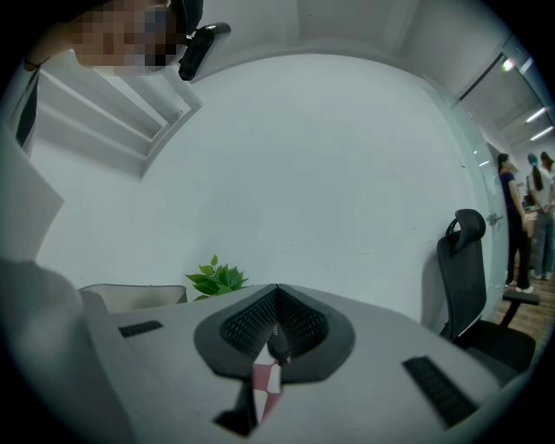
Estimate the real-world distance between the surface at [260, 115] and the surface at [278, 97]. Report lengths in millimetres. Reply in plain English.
Somewhere around 177 millimeters.
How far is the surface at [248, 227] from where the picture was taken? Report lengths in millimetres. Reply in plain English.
514 millimeters, roughly.
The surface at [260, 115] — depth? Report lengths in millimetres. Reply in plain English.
Roughly 580 millimeters.
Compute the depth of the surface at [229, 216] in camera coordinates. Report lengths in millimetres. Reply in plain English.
The depth is 531 millimeters.
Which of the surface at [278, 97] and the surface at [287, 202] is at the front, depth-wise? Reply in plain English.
The surface at [287, 202] is the nearer one.
